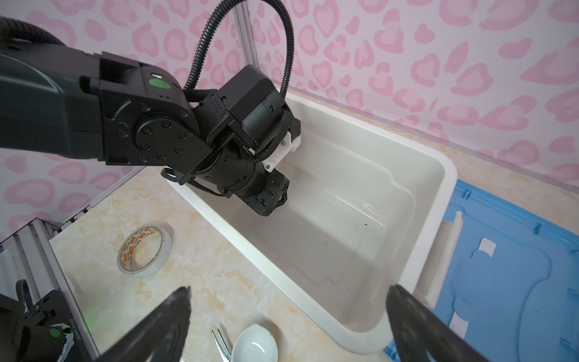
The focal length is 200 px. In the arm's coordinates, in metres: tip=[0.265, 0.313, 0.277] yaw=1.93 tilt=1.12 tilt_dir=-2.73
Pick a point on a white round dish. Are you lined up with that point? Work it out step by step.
White round dish: pixel (254, 347)
Where the gripper would land, going straight down: (306, 331)
Offset right in the image ≈ -0.077 m
Offset up in the image ≈ -0.017 m
Image right, in the arm's axes = (cos(yaw), sin(yaw)) = (cos(1.93), sin(1.93)) = (-0.352, 0.936)
Image up, in the arm's axes = (-sin(yaw), cos(yaw)) = (-0.936, -0.352)
Move = offset right · image right + offset up · image up = -0.077 · (-0.352, 0.936) + (-0.017) · (-0.936, -0.352) = (0.043, -0.066) m
Target = tip + move = (0.265, 0.313) + (0.043, -0.066) = (0.308, 0.247) m
Length of the move = √(0.043² + (-0.066)²) = 0.079 m
Lined up (within 0.02 m)? 0.079 ≥ 0.02, so no
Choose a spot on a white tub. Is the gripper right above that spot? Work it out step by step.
White tub: pixel (346, 239)
Where the gripper would land, going straight down: (306, 331)
Offset right in the image ≈ 0.083 m
Offset up in the image ≈ 0.130 m
Image right, in the arm's axes = (cos(yaw), sin(yaw)) = (cos(1.93), sin(1.93)) = (-0.352, 0.936)
Image up, in the arm's axes = (-sin(yaw), cos(yaw)) = (-0.936, -0.352)
Move = offset right · image right + offset up · image up = 0.083 · (-0.352, 0.936) + 0.130 · (-0.936, -0.352) = (-0.151, 0.032) m
Target = tip + move = (0.265, 0.313) + (-0.151, 0.032) = (0.114, 0.345) m
Length of the move = √((-0.151)² + 0.032²) = 0.154 m
Lined up (within 0.02 m)? 0.154 ≥ 0.02, so no
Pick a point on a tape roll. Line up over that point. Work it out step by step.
Tape roll: pixel (145, 230)
Where the gripper would land, going straight down: (306, 331)
Offset right in the image ≈ -0.319 m
Offset up in the image ≈ 0.164 m
Image right, in the arm's axes = (cos(yaw), sin(yaw)) = (cos(1.93), sin(1.93)) = (-0.352, 0.936)
Image up, in the arm's axes = (-sin(yaw), cos(yaw)) = (-0.936, -0.352)
Move = offset right · image right + offset up · image up = -0.319 · (-0.352, 0.936) + 0.164 · (-0.936, -0.352) = (-0.041, -0.356) m
Target = tip + move = (0.265, 0.313) + (-0.041, -0.356) = (0.224, -0.043) m
Length of the move = √((-0.041)² + (-0.356)²) = 0.358 m
Lined up before moving (within 0.02 m)? 0.358 ≥ 0.02, so no
